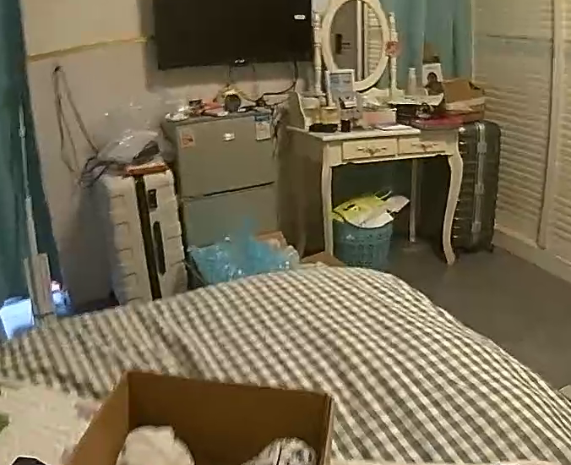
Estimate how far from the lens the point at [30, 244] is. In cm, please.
The depth is 208.6 centimeters.
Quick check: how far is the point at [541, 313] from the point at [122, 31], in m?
They're about 2.164 meters apart.
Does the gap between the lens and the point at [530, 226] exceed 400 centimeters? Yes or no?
No.
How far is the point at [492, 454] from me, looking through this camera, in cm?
It's 51.2 centimeters away.
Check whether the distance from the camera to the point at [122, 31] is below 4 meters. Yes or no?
Yes.
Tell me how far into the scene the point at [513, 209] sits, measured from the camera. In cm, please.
Maybe 265.1 centimeters.
